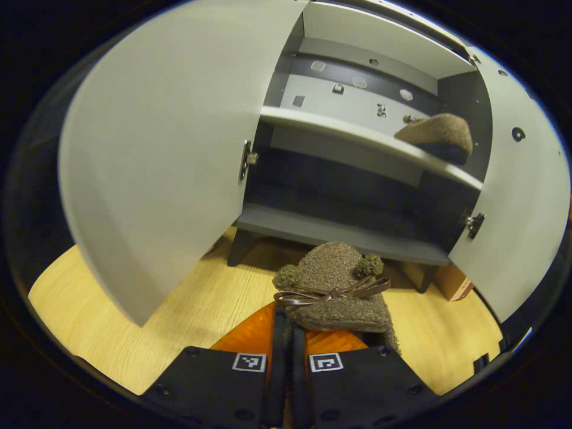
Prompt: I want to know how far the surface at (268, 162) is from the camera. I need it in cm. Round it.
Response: The depth is 54 centimeters.

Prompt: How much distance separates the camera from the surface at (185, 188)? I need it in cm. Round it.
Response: The camera is 14 centimeters from the surface at (185, 188).

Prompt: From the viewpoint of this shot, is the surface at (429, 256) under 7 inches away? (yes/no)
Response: No.

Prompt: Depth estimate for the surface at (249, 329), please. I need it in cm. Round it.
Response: 9 centimeters, roughly.

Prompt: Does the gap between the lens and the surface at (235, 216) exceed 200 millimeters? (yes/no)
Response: Yes.

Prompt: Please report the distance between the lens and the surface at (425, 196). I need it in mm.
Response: Close to 462 millimeters.

